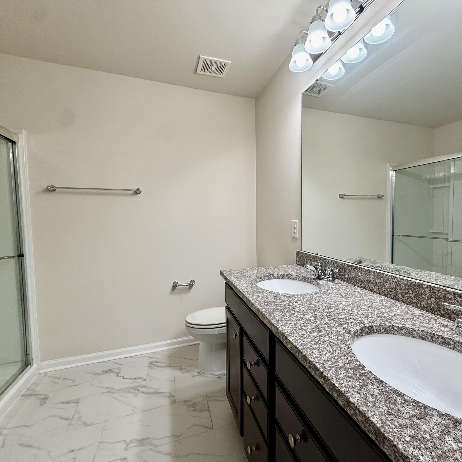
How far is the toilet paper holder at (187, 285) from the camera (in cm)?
238.1
